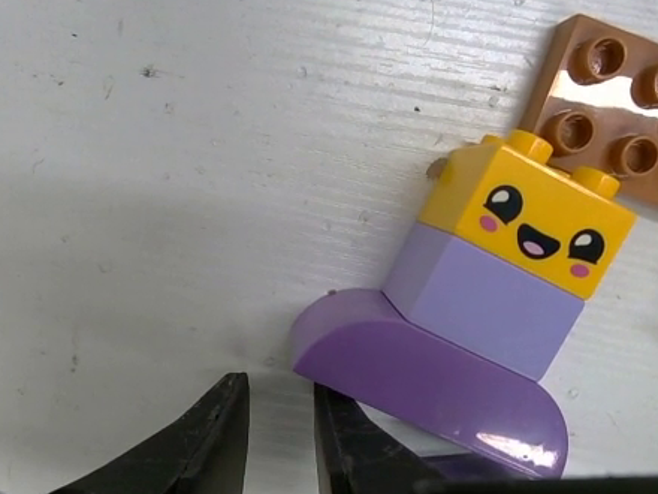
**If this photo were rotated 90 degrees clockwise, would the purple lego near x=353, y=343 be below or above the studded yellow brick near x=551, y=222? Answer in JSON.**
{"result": "above"}

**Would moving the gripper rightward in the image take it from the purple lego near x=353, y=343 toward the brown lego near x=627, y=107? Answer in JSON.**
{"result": "yes"}

